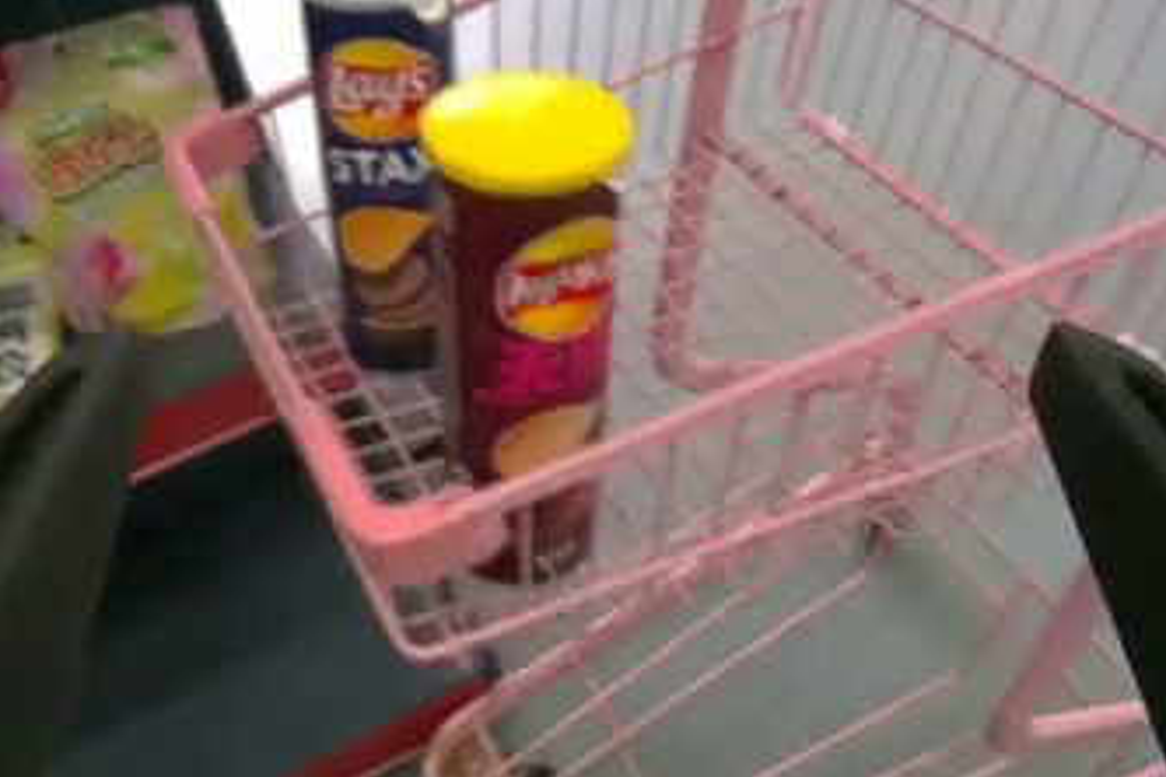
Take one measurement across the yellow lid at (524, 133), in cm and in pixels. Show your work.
Real size ≈ 6.6 cm
Endpoints: (421, 133), (632, 133)
Size in the image = 632 - 421 = 211 px
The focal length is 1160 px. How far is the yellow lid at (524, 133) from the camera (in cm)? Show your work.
Distance = focal length * real size / size in the image = 1160 * 6.6 / 211 = 36.3 cm
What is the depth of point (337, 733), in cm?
101.3
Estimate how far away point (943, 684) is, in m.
1.07
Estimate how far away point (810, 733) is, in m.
1.06
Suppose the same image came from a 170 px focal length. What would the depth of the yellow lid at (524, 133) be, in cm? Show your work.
Distance = focal length * real size / size in the image = 170 * 6.6 / 211 = 5.3 cm
